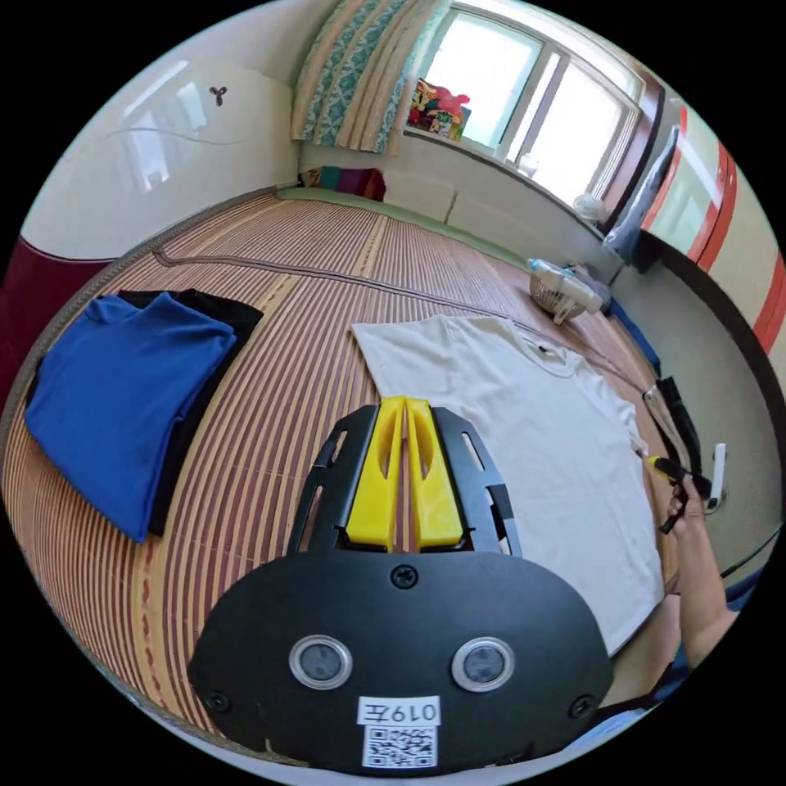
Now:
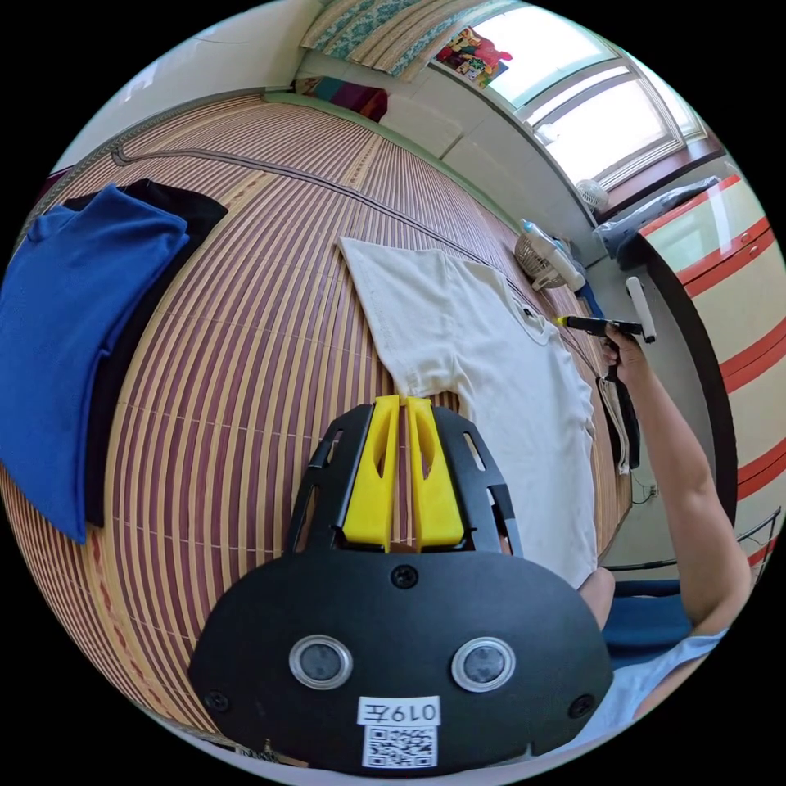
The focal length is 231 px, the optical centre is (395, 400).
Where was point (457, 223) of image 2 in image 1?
[464, 284]
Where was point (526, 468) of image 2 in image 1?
[554, 504]
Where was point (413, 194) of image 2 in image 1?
[418, 267]
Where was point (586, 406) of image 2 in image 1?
[629, 427]
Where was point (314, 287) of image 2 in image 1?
[334, 368]
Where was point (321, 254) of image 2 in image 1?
[339, 340]
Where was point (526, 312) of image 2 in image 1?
[541, 349]
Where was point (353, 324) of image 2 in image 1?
[366, 394]
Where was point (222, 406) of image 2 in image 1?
[265, 458]
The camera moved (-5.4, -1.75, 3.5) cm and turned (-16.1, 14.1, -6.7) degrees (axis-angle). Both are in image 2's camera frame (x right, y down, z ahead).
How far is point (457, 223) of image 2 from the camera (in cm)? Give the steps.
In image 1: (464, 284)
Lens distortion: too large to triangulate
Estimated depth ≈ 47.6 cm
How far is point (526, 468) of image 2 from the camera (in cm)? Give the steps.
In image 1: (554, 504)
Lens distortion: too large to triangulate
Estimated depth ≈ 28.8 cm
